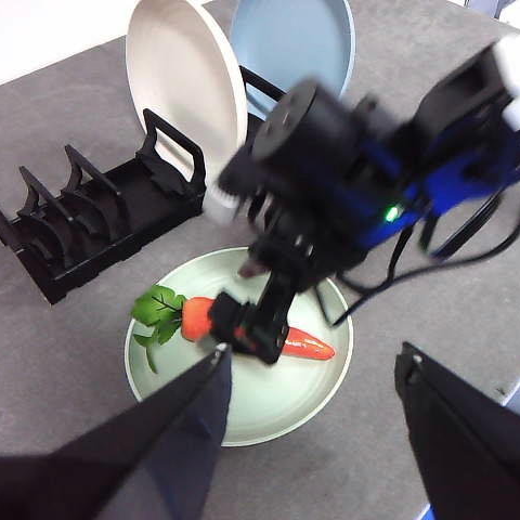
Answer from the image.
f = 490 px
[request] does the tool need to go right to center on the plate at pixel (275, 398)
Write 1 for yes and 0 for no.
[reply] 0
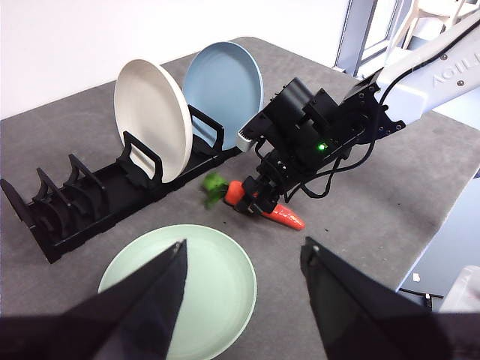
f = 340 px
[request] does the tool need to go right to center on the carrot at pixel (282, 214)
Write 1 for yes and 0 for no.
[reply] 1
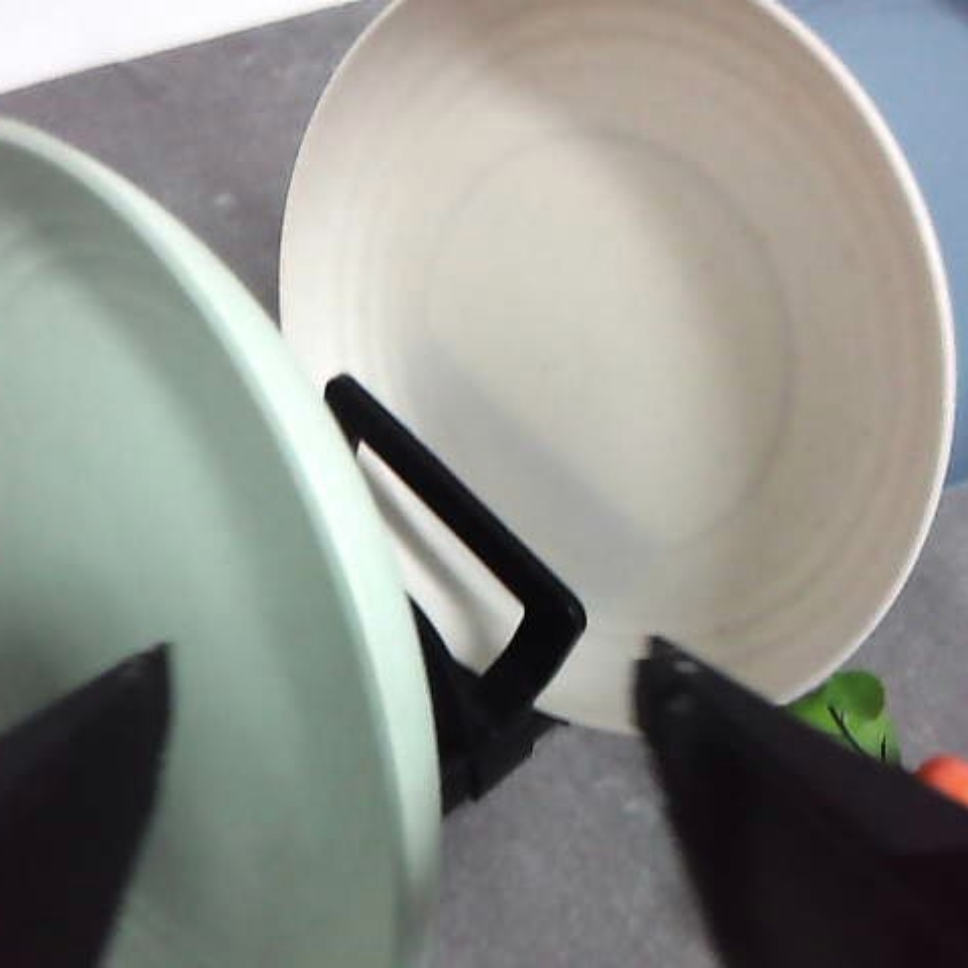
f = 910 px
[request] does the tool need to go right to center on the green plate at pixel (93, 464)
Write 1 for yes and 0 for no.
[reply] 0
